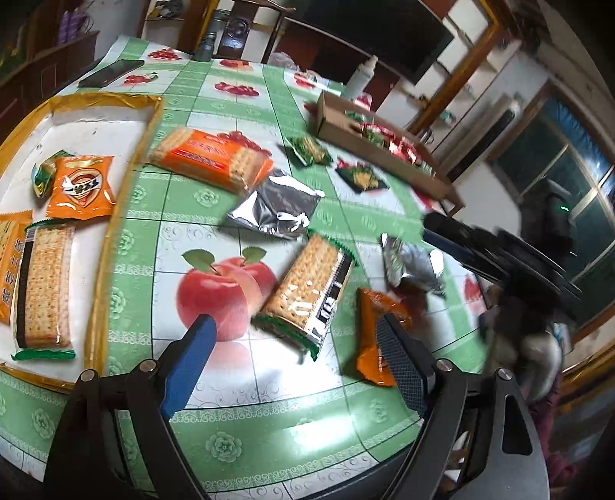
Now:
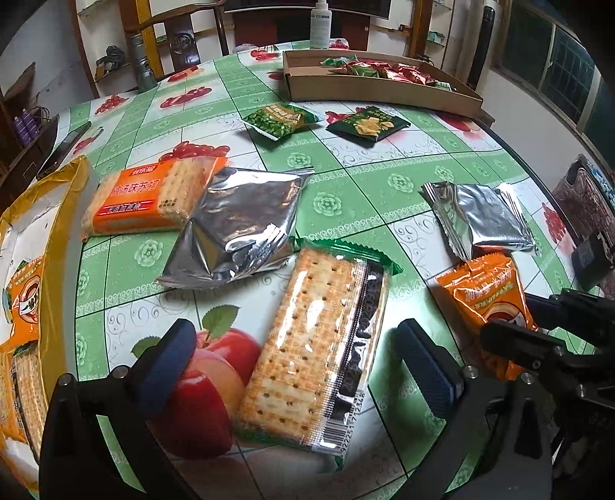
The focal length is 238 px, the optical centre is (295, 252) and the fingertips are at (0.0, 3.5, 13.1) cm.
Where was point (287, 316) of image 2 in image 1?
[303, 262]
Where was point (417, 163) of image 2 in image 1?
[383, 215]
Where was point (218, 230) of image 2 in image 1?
[272, 204]
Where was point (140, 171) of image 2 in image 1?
[213, 139]
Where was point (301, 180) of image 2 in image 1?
[318, 198]
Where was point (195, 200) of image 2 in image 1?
[253, 180]
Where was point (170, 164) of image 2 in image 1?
[237, 146]
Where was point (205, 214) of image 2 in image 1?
[266, 192]
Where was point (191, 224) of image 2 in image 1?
[256, 193]
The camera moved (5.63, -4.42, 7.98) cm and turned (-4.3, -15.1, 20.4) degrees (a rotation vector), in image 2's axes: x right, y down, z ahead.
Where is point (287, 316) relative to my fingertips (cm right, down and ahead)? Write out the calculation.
In image 1: (303, 262)
Lens distortion: small
Corrected for the turn = (303, 262) rotated by (4.3, 15.1, -20.4) degrees = (366, 229)
Shift in y = 229 - 316 = -87 px
Pixels from centre = 229 - 252 = -23 px
Depth = (focal length * move down - pixels from centre * move ahead) / shift = (238 * (-4.42) - (-23) * 7.98) / (-87) = (-1051.96 - (-183.54)) / (-87) = -868.42 / (-87) = 10.0 cm
Right of the camera = (x - centre x) * depth / focal length = (287 - 295) * 10.0 / 238 = -0.3 cm
Down from the camera = (y - centre y) * depth / focal length = (316 - 252) * 10.0 / 238 = 2.7 cm
Offset = (right, down, depth) - fingertips = (-0.3, 2.7, 10.0) - (0.0, 3.5, 13.1) = (-0.3, -0.8, -3.1) cm
Would the fingertips close on that exact spot? maybe
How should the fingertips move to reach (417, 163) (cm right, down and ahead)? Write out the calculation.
In image 1: (383, 215)
Lens distortion: too large to triangulate
Depth: about 18.7 cm
Right of the camera: about 11.2 cm
Down from the camera: about -8.2 cm
Offset = (right, down, depth) - fingertips = (11.2, -8.2, 18.7) - (0.0, 3.5, 13.1) = (11.2, -11.7, 5.6) cm
Would the fingertips close on that exact spot? no
